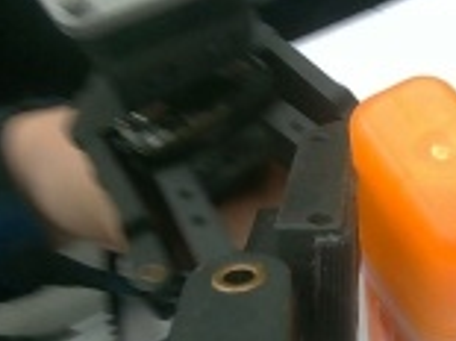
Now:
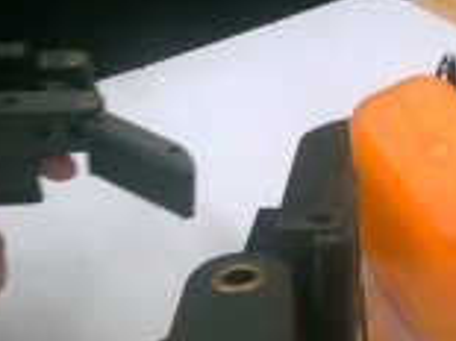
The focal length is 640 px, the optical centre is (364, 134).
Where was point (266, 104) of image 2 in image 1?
out of view
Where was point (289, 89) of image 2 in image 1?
out of view
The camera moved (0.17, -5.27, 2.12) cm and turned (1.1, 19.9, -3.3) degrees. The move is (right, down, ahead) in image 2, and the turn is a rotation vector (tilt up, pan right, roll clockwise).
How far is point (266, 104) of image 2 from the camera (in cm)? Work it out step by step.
Same point in image 1: out of view, so can't triangulate
Depth by eye: about 47.4 cm
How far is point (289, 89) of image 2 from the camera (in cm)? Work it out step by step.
Same point in image 1: out of view, so can't triangulate
Depth by eye: about 48.9 cm
